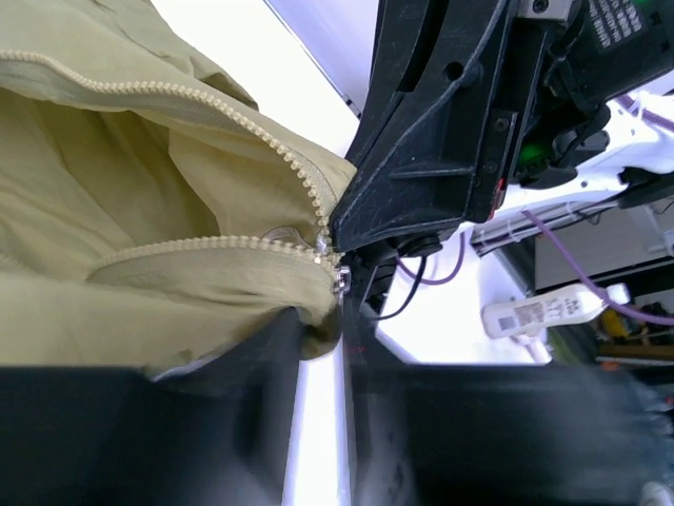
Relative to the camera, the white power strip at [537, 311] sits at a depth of 69 cm.
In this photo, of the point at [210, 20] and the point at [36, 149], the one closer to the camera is the point at [36, 149].
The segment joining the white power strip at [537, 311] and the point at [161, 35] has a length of 66 cm.
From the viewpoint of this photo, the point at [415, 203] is 18 cm away.
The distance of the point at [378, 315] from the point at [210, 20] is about 43 cm.
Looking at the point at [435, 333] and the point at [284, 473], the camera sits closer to the point at [284, 473].
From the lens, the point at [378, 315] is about 55 cm away.
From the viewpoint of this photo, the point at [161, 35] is 40 cm away.
